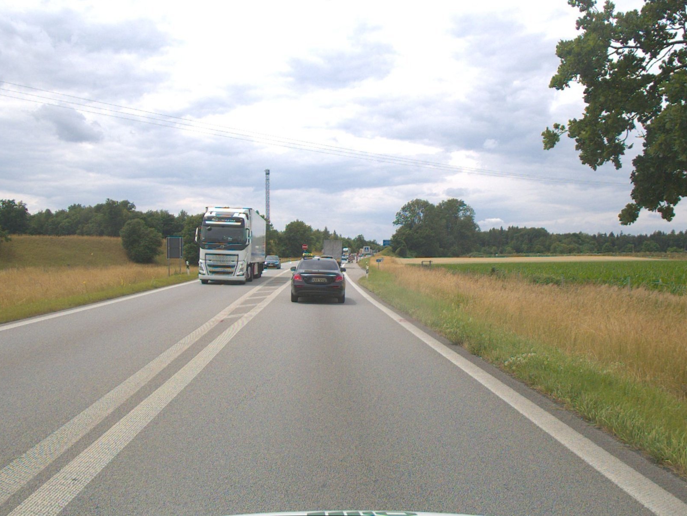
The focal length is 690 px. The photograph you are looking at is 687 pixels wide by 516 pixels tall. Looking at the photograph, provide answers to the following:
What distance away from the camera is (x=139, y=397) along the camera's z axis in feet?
24.0

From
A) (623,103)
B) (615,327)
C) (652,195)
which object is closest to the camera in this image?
(623,103)

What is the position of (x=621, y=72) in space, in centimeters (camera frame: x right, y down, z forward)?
(357, -226, 897)

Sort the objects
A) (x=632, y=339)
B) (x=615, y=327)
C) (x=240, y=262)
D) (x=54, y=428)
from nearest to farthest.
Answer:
(x=54, y=428), (x=632, y=339), (x=615, y=327), (x=240, y=262)

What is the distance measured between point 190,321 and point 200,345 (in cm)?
430

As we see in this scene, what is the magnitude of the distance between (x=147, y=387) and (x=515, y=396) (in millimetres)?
4154

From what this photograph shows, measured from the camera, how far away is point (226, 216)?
37448 millimetres

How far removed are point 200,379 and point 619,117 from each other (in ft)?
21.6

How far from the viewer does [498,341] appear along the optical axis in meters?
11.4

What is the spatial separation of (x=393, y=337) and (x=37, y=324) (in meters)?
7.55

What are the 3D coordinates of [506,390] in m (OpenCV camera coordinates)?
(1.88, 1.46, 8.09)

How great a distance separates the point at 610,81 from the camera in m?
8.93

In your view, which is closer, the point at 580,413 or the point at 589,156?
the point at 580,413

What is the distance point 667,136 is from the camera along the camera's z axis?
804 centimetres

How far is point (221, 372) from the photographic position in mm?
8929

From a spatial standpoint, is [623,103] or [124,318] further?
[124,318]

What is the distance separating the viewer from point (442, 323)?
50.1 feet

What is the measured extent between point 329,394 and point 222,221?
99.9ft

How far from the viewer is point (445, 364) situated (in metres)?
9.81

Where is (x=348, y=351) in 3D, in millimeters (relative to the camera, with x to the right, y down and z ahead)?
(76, 1411, 10936)

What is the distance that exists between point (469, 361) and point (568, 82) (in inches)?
157

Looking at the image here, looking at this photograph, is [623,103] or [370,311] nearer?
[623,103]

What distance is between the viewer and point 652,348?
11188 millimetres
